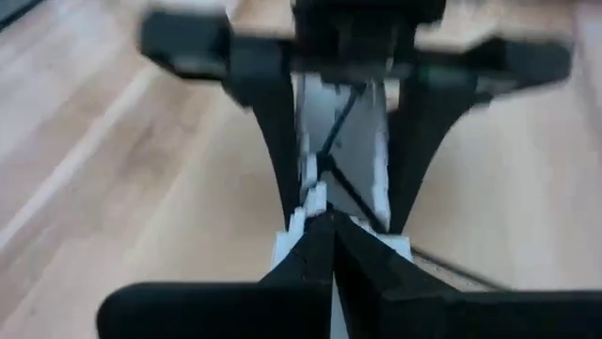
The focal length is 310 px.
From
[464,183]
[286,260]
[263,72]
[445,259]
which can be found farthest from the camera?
[464,183]

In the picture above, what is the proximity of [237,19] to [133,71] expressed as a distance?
0.11 metres

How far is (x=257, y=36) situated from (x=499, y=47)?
0.10m

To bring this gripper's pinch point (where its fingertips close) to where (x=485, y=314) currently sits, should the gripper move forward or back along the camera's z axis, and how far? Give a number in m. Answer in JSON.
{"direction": "back", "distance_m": 0.073}

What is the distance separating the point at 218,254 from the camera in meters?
0.17

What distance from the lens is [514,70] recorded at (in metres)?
0.13

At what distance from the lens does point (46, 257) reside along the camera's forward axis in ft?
0.58

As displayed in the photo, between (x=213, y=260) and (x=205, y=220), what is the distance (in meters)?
0.03

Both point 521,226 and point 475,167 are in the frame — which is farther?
point 475,167

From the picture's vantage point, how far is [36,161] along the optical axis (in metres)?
0.22

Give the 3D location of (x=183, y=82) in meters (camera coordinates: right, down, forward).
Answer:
(-0.100, -0.074, 0.255)

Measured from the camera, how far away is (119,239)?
0.18 m

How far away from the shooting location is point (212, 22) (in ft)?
0.40

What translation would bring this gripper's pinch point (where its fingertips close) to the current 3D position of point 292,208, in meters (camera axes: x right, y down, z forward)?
(-0.016, -0.001, 0.038)

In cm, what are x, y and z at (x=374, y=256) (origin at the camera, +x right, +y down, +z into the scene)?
(1.7, 2.0, 7.3)

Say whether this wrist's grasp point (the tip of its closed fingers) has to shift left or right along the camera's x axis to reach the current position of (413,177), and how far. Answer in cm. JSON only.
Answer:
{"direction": "right", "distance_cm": 4.2}

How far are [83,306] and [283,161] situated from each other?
0.13 metres

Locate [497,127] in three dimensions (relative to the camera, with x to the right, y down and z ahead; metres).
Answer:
(0.135, -0.030, 0.211)

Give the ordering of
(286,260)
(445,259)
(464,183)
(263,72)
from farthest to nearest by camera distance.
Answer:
(464,183) > (445,259) > (263,72) > (286,260)

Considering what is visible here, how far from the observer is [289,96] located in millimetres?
131

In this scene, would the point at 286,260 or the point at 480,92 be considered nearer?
the point at 286,260

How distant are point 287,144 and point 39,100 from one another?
0.25 meters

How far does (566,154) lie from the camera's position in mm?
196

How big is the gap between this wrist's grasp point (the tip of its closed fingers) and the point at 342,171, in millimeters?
40

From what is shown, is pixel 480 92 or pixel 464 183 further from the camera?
pixel 464 183

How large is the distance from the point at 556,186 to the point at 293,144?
0.543 ft

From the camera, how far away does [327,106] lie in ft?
0.52
